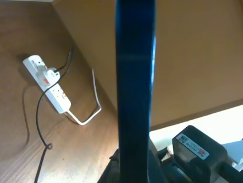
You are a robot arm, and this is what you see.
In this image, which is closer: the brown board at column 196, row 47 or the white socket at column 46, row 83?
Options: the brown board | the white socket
the white socket
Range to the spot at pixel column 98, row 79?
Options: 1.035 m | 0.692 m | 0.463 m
1.035 m
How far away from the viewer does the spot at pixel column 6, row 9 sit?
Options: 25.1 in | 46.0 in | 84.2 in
25.1 in
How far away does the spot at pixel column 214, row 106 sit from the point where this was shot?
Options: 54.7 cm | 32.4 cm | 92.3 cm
92.3 cm
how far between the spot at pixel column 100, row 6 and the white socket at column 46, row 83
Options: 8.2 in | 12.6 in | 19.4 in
19.4 in
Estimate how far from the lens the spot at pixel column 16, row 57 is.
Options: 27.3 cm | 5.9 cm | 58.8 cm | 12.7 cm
58.8 cm
